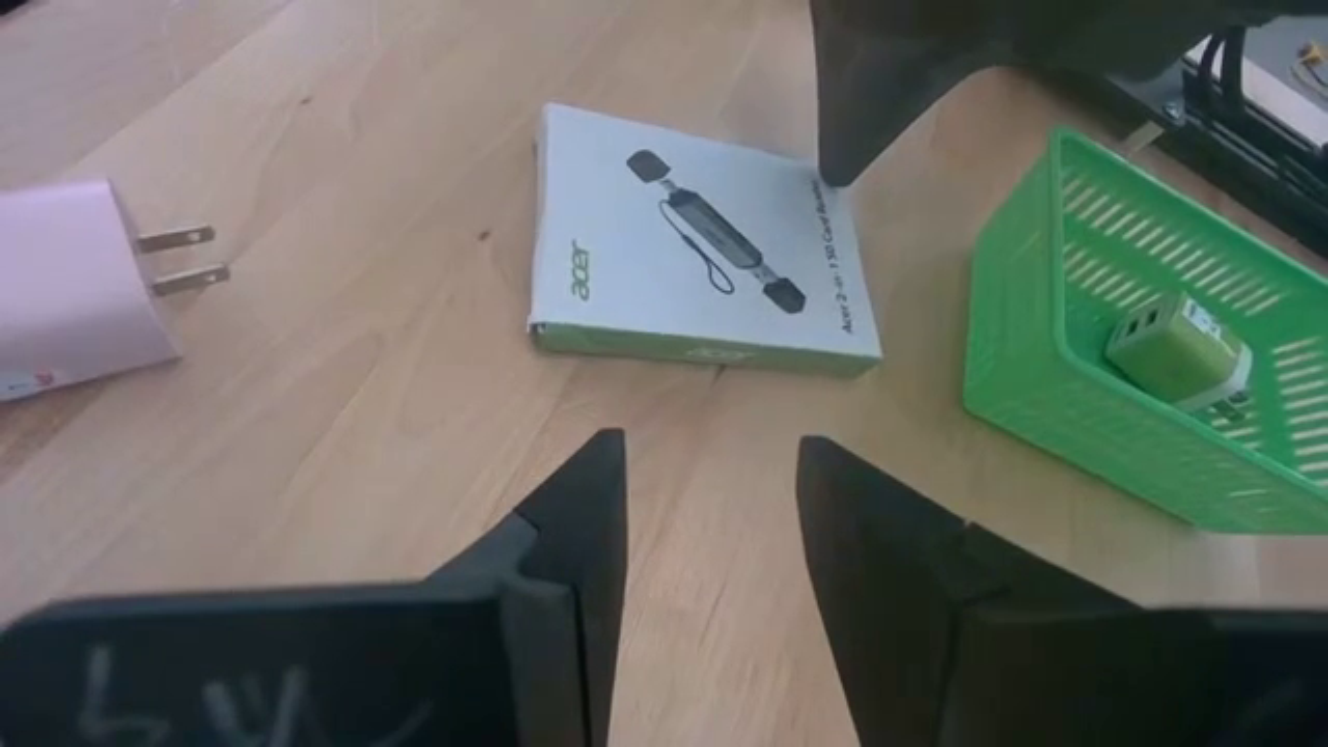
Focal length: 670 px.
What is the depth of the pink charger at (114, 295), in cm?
15.0
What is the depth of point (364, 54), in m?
0.222
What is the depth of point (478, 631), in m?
0.041
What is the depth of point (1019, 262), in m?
0.240
